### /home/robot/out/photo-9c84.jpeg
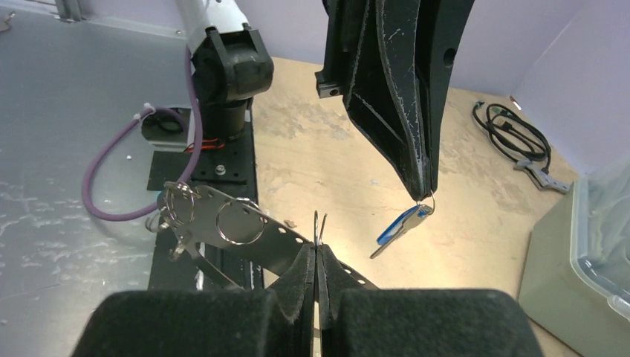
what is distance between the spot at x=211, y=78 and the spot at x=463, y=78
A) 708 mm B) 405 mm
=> A
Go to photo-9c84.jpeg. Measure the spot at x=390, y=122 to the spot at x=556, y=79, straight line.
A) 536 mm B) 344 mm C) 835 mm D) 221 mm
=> C
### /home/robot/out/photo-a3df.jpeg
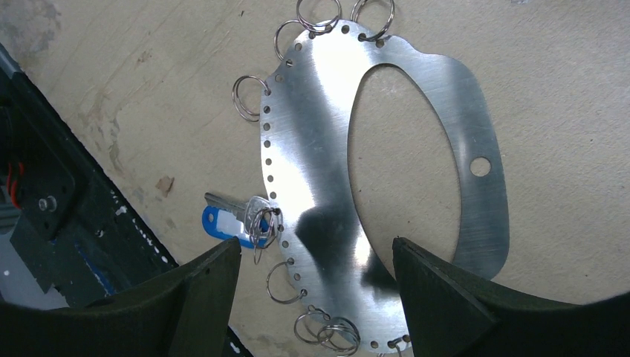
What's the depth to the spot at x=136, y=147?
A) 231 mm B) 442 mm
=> A
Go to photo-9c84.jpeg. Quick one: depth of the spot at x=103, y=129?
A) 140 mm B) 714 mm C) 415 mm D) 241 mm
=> C
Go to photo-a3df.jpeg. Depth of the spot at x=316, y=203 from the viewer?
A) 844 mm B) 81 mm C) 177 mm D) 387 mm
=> C
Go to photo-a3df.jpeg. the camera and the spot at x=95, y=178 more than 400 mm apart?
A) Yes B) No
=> B
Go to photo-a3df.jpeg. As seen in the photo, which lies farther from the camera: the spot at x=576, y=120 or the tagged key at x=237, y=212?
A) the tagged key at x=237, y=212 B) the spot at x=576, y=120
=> A
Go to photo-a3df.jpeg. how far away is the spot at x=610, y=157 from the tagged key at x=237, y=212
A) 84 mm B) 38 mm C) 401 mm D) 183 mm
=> D
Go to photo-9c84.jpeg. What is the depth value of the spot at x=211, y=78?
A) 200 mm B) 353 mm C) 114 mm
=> B
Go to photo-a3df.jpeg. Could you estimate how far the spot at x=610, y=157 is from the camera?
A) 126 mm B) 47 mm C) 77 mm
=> A
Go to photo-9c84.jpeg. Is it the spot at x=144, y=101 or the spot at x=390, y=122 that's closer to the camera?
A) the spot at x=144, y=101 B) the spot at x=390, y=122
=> B
